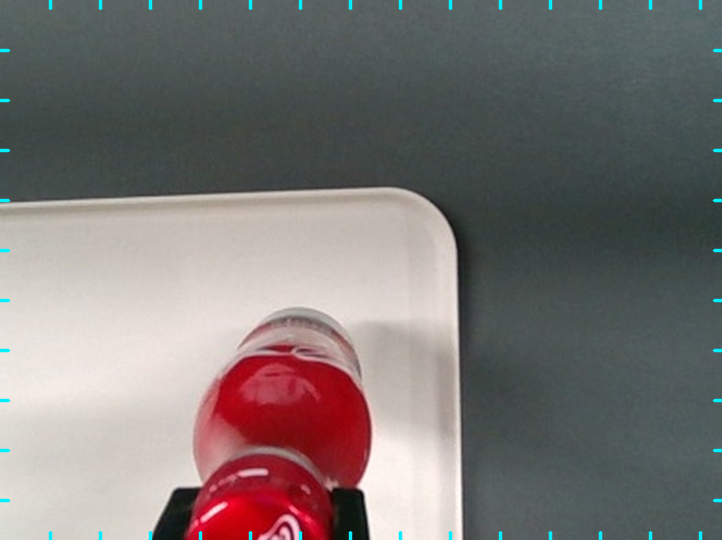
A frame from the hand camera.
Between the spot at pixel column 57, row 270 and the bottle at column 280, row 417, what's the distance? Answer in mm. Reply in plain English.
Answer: Around 257 millimeters, point to point.
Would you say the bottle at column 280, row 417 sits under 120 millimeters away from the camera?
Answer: No.
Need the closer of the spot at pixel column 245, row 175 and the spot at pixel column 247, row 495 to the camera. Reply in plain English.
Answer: The spot at pixel column 247, row 495 is nearer.
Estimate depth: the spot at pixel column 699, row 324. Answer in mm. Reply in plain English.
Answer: Roughly 362 millimeters from the viewpoint.
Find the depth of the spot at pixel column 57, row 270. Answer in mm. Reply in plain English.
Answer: It's about 375 millimeters away.
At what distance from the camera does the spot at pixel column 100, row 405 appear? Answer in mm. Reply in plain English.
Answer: Roughly 371 millimeters.
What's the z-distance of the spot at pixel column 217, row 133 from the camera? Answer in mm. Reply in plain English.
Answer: The spot at pixel column 217, row 133 sits about 375 millimeters away.
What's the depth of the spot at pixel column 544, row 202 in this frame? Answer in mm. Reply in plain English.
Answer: Depth: 367 millimeters.
